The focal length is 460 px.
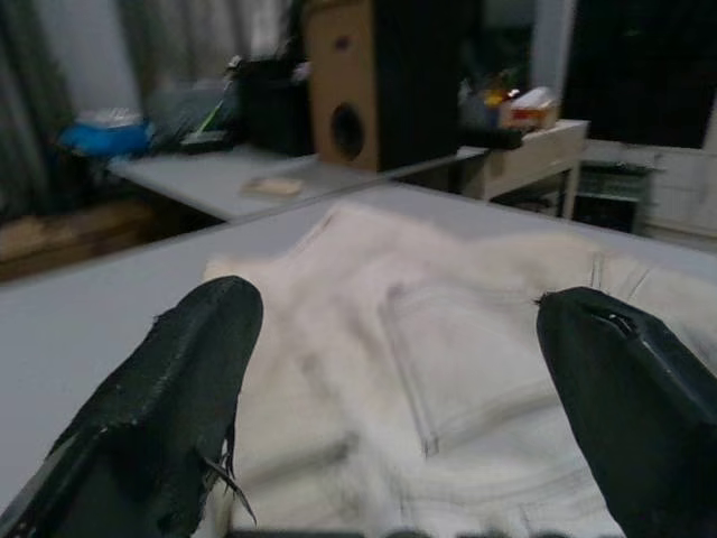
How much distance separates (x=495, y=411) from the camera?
295 millimetres

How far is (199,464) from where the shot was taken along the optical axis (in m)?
0.072

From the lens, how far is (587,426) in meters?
0.084

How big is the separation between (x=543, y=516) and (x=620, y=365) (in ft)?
0.671

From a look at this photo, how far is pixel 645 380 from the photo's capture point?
0.069 metres

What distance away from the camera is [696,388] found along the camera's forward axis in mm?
64

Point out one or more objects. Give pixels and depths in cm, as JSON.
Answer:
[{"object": "shorts", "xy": [447, 358], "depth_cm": 33.5}]

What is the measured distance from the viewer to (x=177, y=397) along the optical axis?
6.5cm

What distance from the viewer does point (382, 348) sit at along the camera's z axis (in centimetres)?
36.3

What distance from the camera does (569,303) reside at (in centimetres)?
9.2

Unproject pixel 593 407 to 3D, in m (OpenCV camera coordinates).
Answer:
(0.042, 0.025, 0.083)

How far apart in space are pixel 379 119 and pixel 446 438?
28.97 inches

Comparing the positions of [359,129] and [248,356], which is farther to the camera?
[359,129]

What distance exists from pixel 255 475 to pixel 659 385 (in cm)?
23.5

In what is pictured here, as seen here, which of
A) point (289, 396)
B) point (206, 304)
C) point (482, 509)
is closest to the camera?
point (206, 304)

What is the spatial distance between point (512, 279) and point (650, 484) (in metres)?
0.382

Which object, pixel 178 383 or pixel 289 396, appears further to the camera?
pixel 289 396

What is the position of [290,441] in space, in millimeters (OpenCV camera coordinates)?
(-40, 100, 271)
